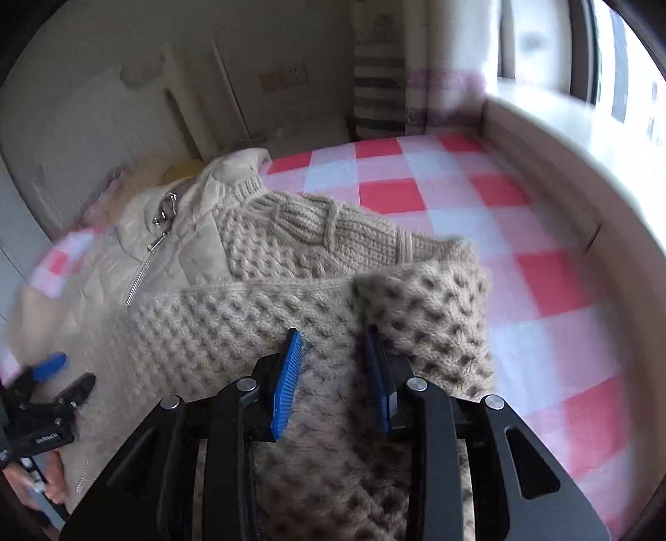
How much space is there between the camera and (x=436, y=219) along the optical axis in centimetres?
20.0

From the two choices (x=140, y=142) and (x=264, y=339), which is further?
(x=140, y=142)

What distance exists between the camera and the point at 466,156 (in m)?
0.258

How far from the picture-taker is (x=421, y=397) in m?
0.070

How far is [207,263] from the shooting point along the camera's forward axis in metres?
0.182

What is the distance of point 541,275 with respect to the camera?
14.6 cm

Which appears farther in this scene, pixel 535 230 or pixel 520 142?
pixel 520 142

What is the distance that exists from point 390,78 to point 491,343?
0.660m

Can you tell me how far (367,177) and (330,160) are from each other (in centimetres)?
7.2

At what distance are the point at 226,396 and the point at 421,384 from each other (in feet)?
0.208

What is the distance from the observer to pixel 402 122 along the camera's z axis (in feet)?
1.847

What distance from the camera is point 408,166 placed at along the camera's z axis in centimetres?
26.0

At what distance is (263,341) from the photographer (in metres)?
0.129

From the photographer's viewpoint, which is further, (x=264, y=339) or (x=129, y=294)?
(x=129, y=294)

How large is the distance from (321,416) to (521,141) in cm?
31.9

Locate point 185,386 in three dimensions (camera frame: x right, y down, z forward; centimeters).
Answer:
(-8.1, 6.0, 11.1)

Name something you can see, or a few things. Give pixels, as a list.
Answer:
- low ledge [562, 174]

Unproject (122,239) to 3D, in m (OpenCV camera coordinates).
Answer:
(-0.294, -0.050, 0.257)
